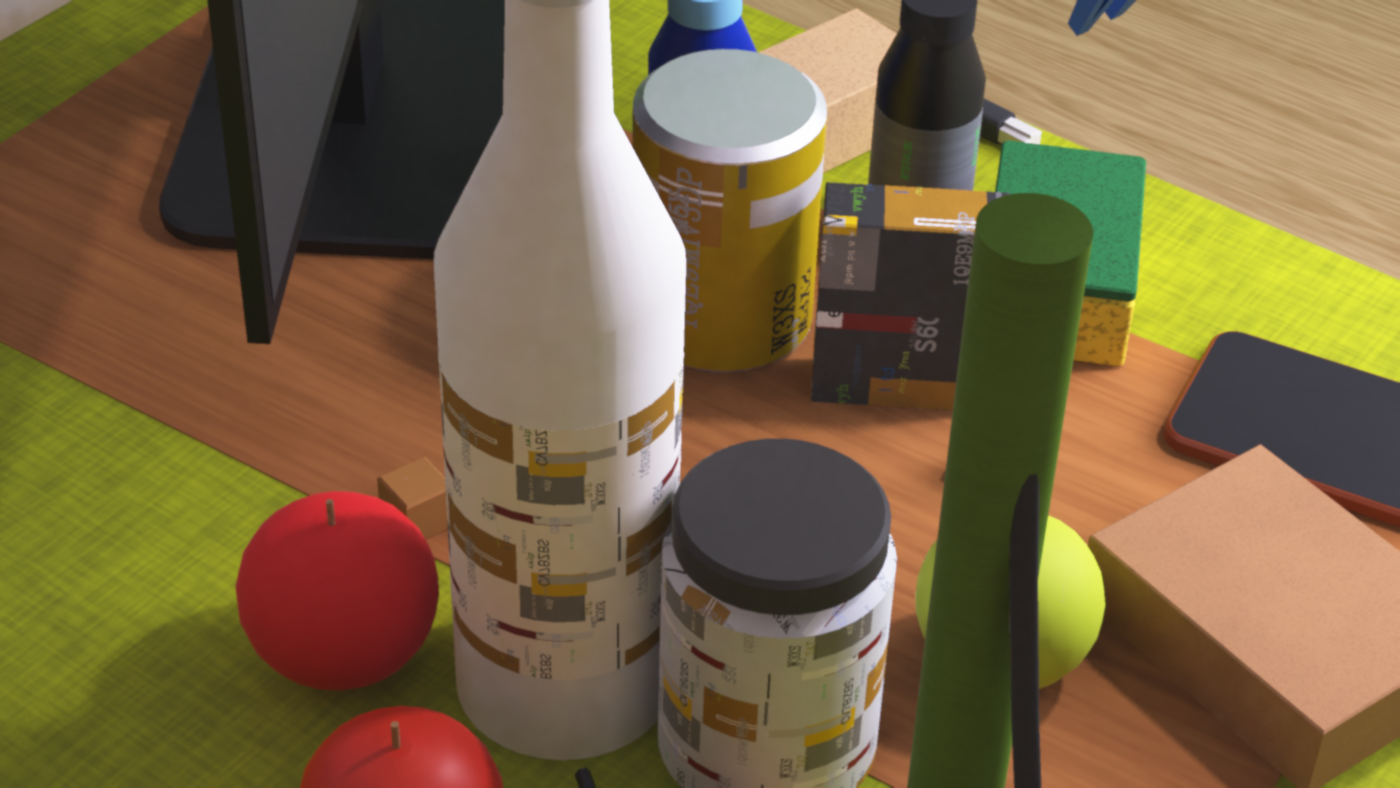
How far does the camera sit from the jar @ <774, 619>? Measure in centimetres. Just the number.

78.5

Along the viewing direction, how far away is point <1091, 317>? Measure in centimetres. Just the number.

101.5

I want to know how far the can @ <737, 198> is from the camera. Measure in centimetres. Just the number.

96.0

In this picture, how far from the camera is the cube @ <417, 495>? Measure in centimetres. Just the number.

93.4

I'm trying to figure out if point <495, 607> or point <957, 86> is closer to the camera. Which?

point <495, 607>

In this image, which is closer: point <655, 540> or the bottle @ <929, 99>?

point <655, 540>

